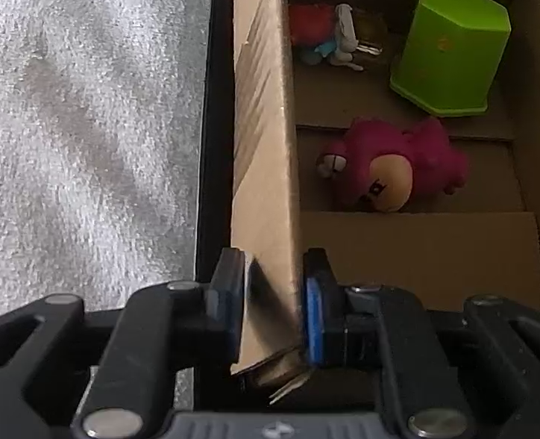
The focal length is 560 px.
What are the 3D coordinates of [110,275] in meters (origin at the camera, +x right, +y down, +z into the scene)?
(-0.067, 0.025, 0.230)

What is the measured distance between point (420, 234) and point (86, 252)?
14.3 cm

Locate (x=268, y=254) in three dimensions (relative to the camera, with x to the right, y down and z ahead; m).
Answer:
(0.000, 0.009, 0.144)

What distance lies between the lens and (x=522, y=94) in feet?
0.843

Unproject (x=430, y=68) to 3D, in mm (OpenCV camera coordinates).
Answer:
(74, -68, 242)

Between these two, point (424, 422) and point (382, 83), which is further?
point (382, 83)

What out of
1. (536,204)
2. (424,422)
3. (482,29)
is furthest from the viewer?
(536,204)

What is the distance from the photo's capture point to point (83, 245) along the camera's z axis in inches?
9.15

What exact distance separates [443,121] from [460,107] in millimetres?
11

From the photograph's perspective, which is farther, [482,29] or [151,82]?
[151,82]

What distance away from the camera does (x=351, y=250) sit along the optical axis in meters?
0.228

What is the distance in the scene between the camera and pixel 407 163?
0.226 meters

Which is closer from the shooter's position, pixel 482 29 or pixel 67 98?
pixel 482 29

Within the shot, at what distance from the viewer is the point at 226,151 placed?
224 millimetres

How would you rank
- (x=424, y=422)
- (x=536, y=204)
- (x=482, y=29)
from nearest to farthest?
1. (x=424, y=422)
2. (x=482, y=29)
3. (x=536, y=204)

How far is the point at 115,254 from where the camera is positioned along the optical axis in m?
0.232

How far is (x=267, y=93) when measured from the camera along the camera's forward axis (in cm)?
15.8

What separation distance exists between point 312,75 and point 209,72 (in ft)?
0.175

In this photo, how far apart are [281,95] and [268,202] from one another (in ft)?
0.095

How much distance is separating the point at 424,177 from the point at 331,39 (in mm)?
78

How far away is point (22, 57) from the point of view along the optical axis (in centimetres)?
26.0

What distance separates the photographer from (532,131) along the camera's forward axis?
0.251 m

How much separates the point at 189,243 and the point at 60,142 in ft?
0.256
